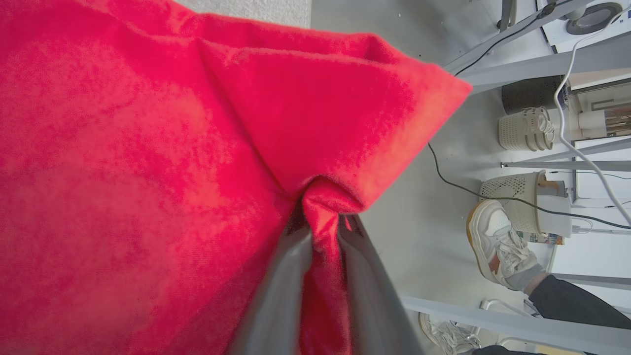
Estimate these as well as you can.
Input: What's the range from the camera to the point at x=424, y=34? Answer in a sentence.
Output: The point at x=424, y=34 sits 42.3 in from the camera.
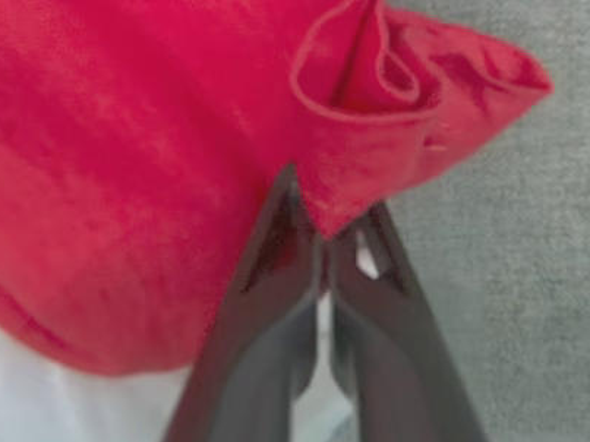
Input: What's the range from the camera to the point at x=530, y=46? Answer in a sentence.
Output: The point at x=530, y=46 sits 4.2 in from the camera.
